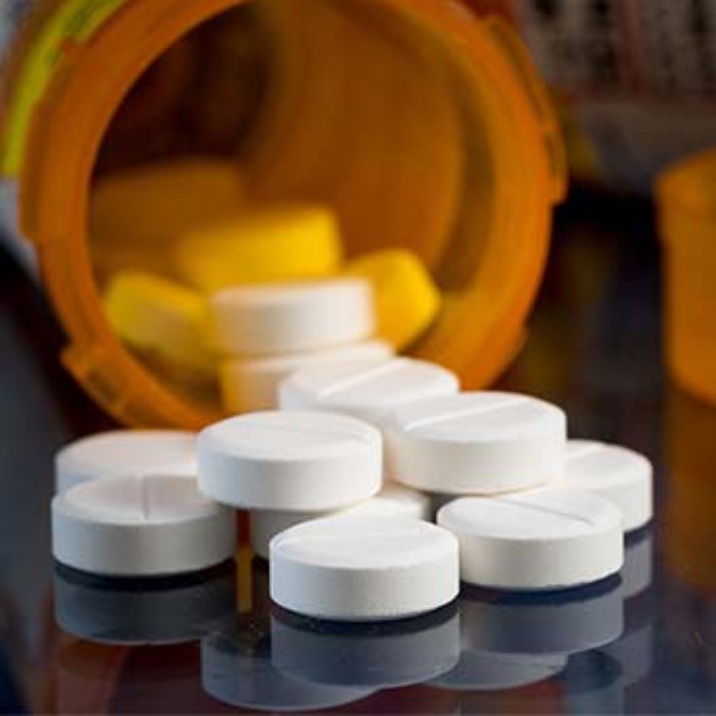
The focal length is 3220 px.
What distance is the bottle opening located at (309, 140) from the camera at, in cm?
22.3
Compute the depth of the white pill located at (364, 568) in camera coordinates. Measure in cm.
15.4
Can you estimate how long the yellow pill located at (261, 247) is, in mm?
10
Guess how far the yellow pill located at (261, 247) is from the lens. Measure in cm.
20.0
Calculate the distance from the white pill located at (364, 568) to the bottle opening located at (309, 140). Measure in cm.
7.4
